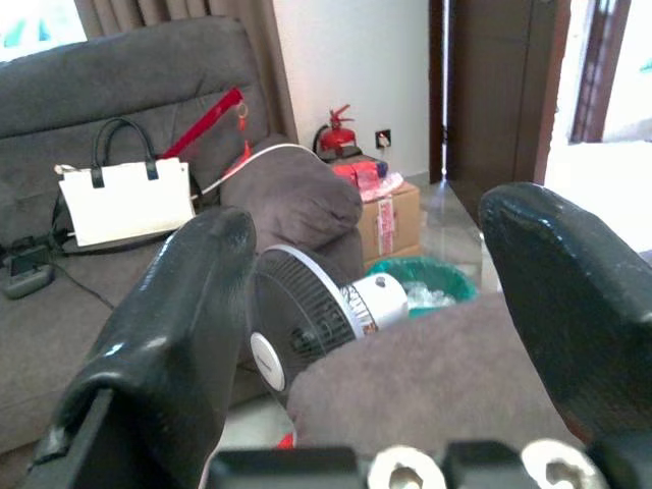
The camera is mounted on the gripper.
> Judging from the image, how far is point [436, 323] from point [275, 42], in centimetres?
131.3 centimetres.
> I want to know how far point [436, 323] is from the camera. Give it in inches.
18.3 inches.
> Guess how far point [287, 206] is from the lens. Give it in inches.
33.3 inches.
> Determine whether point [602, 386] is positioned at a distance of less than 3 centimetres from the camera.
No.
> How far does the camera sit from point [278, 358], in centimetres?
65.0 centimetres.
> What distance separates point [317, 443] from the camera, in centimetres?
38.4 centimetres.
